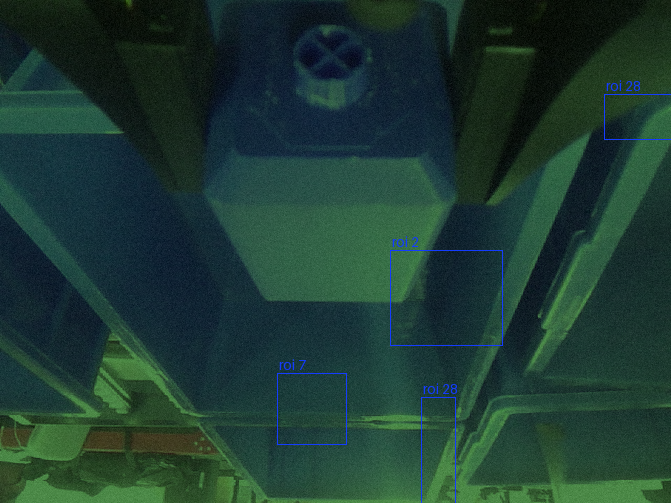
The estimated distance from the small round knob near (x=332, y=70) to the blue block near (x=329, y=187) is 1.9cm.
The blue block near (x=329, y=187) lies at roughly 8.2cm from the camera.
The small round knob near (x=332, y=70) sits 8.3cm from the camera.
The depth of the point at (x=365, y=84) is 8.3cm.
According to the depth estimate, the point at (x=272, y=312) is 71.8cm from the camera.
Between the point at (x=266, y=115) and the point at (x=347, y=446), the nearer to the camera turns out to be the point at (x=266, y=115).
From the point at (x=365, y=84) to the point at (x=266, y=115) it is 1.7cm.
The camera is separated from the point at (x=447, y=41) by 9.8cm.
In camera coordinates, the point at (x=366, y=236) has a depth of 9.4cm.
